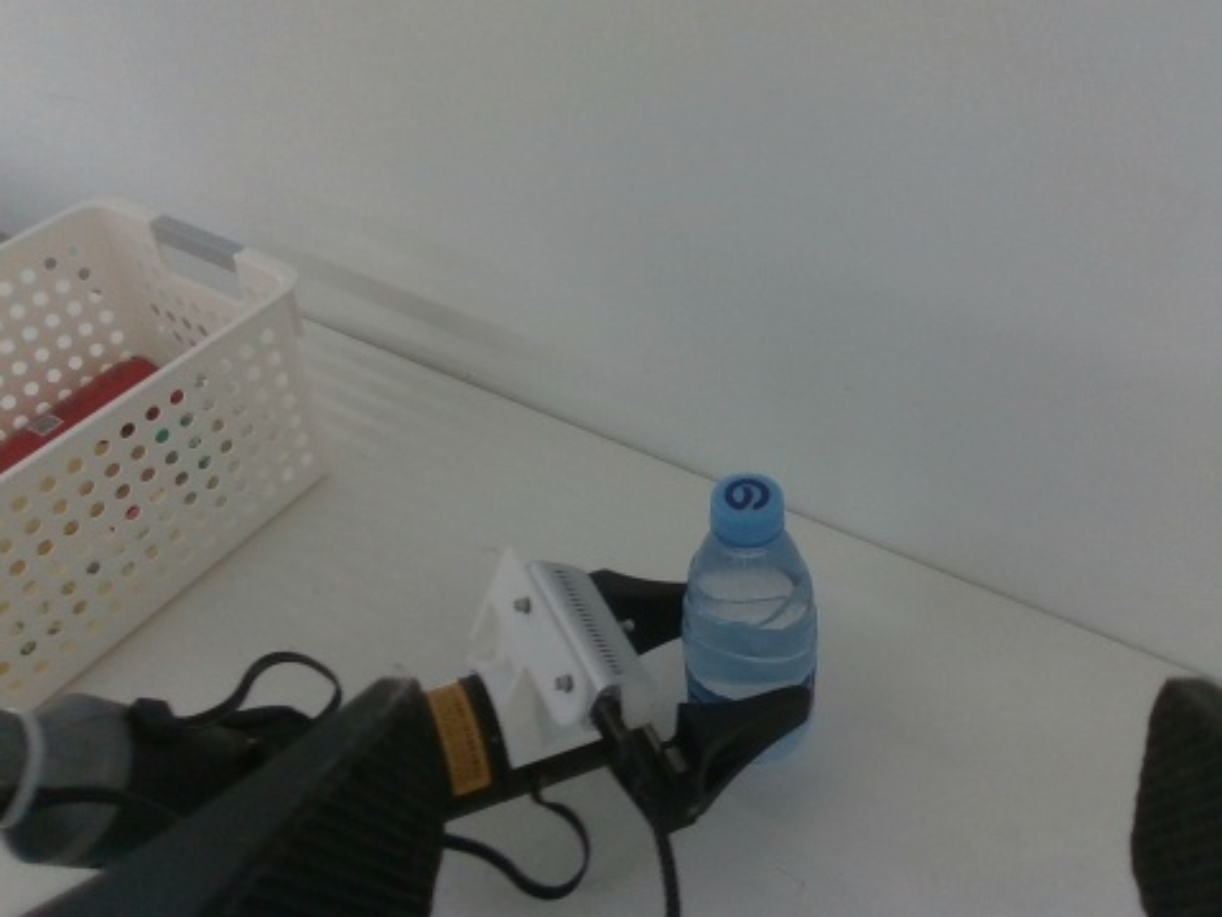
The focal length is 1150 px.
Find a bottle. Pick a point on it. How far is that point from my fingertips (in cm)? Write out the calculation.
Where the fingertips would meet: pixel (792, 763), depth: about 11.9 cm
Bottle: pixel (747, 599), depth: about 49.2 cm
Forward = object depth - fingertip depth = 49.2 - 11.9 = 37.3 cm
Right of the fingertips: about 0.1 cm
Down from the fingertips: about 3.0 cm
Total distance = sqrt(forward^2 + right^2 + down^2) = sqrt(37.3^2 + 0.1^2 + 3.0^2) = 37.4 cm
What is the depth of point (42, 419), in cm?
73.2
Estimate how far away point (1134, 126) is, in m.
0.45
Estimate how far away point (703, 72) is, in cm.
53.9
